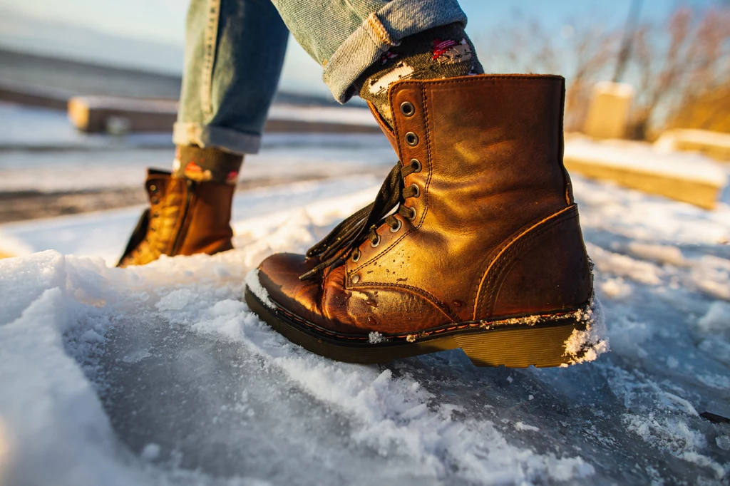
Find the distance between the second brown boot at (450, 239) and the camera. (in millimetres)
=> 504 mm
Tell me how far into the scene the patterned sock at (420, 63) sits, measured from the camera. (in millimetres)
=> 485 mm
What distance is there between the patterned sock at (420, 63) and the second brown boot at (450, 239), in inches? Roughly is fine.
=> 6 in
